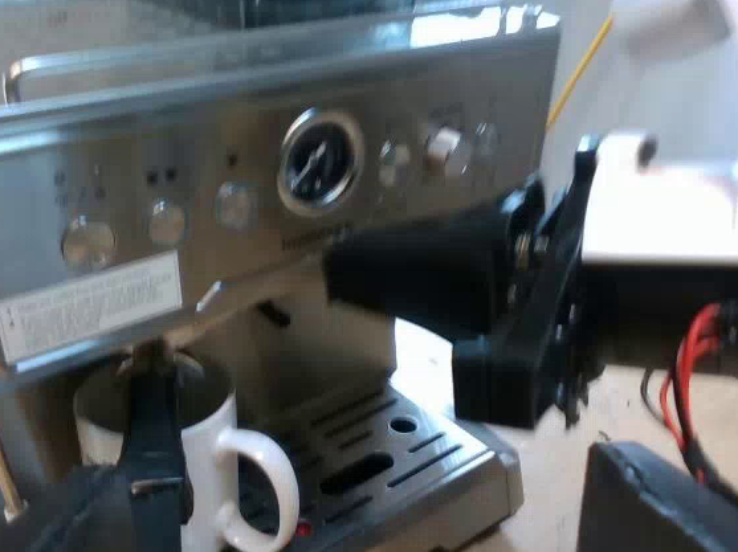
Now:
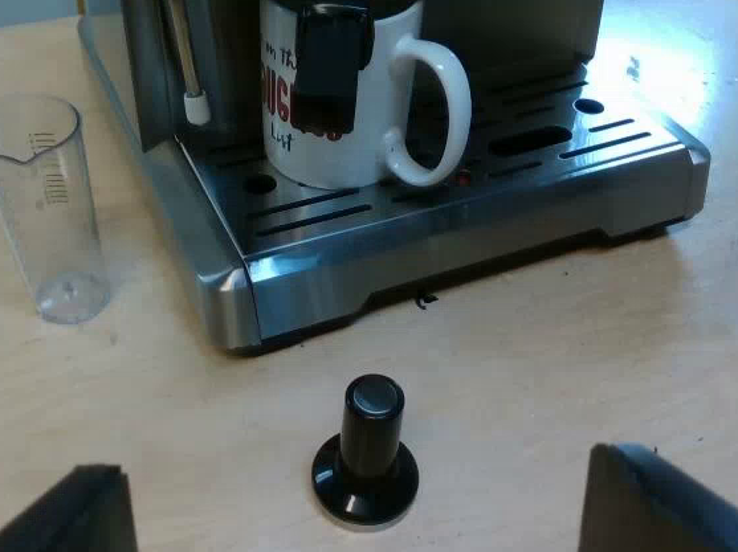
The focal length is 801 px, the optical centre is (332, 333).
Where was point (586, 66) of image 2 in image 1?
[392, 381]
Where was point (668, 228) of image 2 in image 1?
[499, 525]
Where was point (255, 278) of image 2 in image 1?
out of view
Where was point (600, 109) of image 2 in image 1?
[414, 426]
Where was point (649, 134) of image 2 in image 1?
[462, 445]
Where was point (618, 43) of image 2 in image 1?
[415, 332]
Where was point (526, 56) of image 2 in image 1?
[338, 383]
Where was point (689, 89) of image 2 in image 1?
hidden
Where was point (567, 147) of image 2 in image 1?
[392, 474]
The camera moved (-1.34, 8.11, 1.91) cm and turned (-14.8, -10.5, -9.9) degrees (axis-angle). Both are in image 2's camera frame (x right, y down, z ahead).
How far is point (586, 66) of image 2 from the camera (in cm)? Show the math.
Same point in image 1: (392, 381)
Lens distortion: small
With the camera's turn undone = (392, 381) rotated by (14.8, 10.5, 9.9) degrees = (555, 194)
Disparity in y = 194 - 66 = 128 px
Pixels from centre = 194 - 333 = -139 px
Depth = (focal length * move down - pixels from centre * move ahead) / disparity = (801 * 8.11 - (-139) * 1.91) / 128 = (6496.11 - (-265.49)) / 128 = 6761.6 / 128 = 52.8 cm
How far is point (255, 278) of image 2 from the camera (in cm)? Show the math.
Same point in image 1: out of view, so can't triangulate
Depth ~ 39.0 cm
